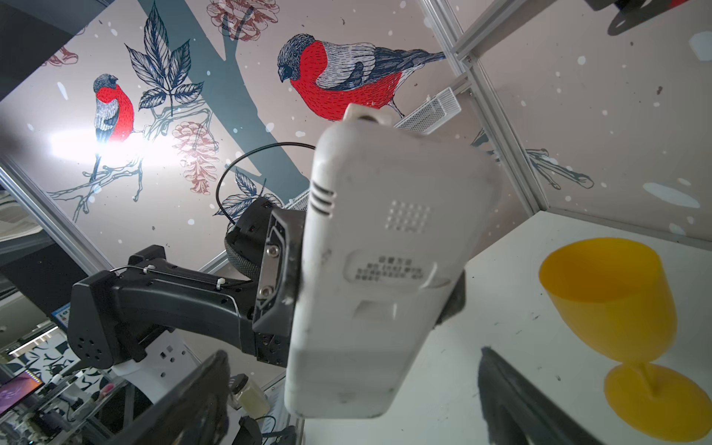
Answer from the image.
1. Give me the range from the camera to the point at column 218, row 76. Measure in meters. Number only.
0.595
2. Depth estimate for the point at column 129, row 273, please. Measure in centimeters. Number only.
29.7
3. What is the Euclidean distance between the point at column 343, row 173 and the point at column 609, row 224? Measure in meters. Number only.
0.645
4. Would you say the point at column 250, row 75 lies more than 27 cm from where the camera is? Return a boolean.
True
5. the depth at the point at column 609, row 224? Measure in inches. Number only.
18.9
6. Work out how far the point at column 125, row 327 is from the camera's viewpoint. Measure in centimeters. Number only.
30.3
